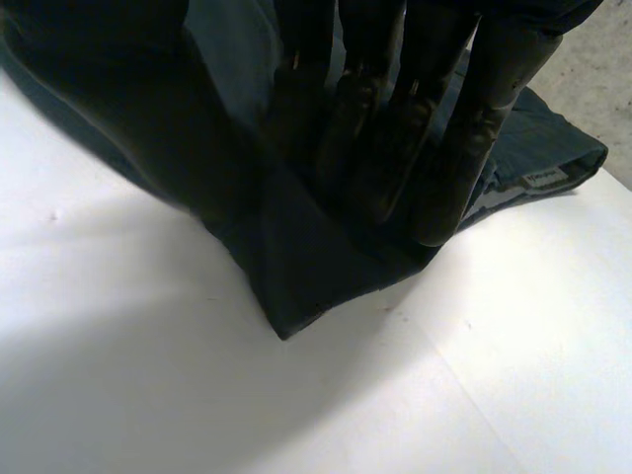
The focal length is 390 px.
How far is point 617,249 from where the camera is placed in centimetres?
41.1

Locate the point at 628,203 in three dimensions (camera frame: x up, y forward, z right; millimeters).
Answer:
(38, 489, 401)

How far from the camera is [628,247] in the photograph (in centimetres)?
42.2

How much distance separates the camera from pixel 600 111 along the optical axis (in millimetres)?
532

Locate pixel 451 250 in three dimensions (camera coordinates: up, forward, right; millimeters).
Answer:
(-14, 325, 116)

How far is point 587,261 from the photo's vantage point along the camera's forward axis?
1.241 feet

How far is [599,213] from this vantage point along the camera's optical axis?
445 mm

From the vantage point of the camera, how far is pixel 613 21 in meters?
0.509

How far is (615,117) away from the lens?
0.522m

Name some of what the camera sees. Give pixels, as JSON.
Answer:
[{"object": "cloth", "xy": [307, 277]}]

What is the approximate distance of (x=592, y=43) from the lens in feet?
1.734

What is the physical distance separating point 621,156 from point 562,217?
0.680ft
